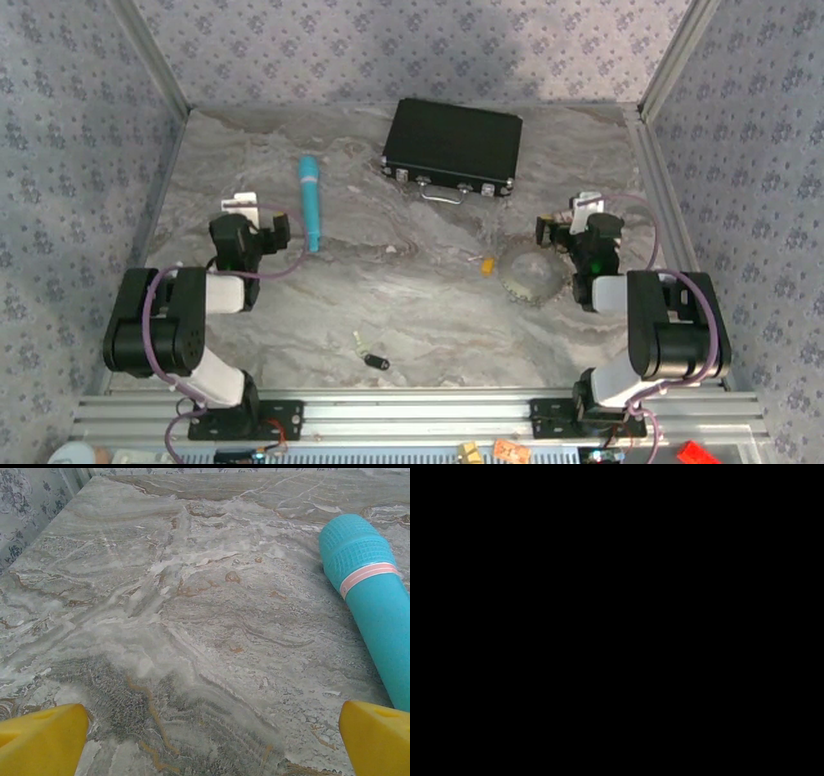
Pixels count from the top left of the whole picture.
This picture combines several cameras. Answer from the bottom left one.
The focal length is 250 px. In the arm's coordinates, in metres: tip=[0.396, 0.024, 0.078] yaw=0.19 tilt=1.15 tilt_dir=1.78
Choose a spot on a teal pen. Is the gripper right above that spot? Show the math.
Teal pen: at (371, 596)
Going straight down, the gripper lands at: (217, 756)
Error right in the image: about 0.101 m
Error up in the image: about 0.082 m
Image right, in the arm's axes = (cos(yaw), sin(yaw)) = (cos(0.19), sin(0.19)) = (0.982, 0.189)
Image up, in the arm's axes = (-sin(yaw), cos(yaw)) = (-0.189, 0.982)
Move = error right * image right + error up * image up = 0.101 * (0.982, 0.189) + 0.082 * (-0.189, 0.982) = (0.084, 0.100) m
Goal = tip + move = (0.396, 0.024) + (0.084, 0.100) = (0.480, 0.124) m
Distance to move = sqrt(0.084^2 + 0.100^2) = 0.131 m
Lined up (within 0.02 m)? 0.131 >= 0.02, so no
